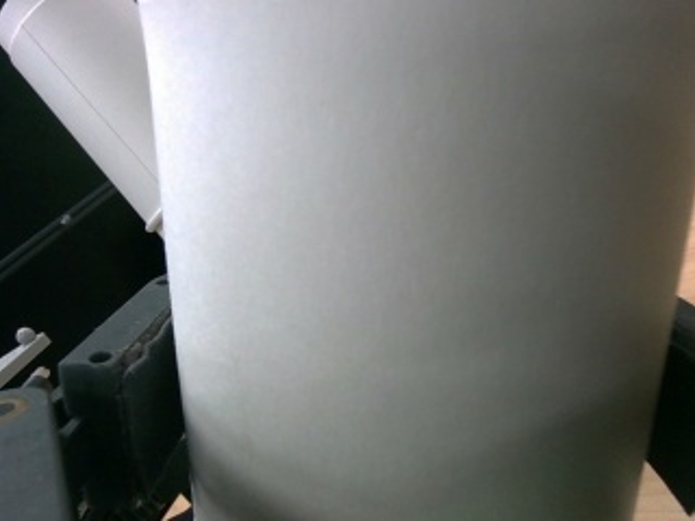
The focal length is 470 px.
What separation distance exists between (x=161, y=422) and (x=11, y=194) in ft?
4.619

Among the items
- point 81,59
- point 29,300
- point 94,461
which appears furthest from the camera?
point 29,300

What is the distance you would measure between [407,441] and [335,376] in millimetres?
13

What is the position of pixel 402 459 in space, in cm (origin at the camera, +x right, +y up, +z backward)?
(0.7, -2.5, -6.0)

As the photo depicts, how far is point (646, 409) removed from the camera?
6.7 cm

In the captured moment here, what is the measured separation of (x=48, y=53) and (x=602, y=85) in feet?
0.870

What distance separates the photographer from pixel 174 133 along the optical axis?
59 millimetres

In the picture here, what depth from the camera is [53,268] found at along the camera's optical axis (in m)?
1.241

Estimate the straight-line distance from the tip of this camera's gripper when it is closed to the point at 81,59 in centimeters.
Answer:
21.1

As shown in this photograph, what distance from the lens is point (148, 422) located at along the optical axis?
0.071 meters

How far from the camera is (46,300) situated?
1.221 m

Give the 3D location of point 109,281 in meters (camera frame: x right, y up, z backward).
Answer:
(-0.661, -0.058, -1.321)

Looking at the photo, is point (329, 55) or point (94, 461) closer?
point (329, 55)

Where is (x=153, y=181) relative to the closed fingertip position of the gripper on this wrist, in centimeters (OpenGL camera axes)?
(-11.2, 4.8, -13.6)

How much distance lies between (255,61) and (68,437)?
0.176ft

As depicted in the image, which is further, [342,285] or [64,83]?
[64,83]

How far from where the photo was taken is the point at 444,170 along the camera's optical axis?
4.9 cm

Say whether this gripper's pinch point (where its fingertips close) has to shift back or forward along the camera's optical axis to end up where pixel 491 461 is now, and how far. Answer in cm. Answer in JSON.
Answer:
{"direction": "back", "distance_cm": 5.2}

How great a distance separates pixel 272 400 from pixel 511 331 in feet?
0.102

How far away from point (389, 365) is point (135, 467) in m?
0.042

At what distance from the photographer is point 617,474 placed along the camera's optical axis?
0.068m

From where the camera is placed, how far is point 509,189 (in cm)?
5.0

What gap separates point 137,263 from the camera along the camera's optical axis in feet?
4.522

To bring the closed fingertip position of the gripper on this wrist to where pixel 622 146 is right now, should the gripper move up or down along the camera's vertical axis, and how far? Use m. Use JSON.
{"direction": "up", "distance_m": 0.019}

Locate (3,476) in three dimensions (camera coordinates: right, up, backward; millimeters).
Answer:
(-38, -24, -52)

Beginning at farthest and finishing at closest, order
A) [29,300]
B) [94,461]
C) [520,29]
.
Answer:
1. [29,300]
2. [94,461]
3. [520,29]

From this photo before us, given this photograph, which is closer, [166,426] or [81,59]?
[166,426]
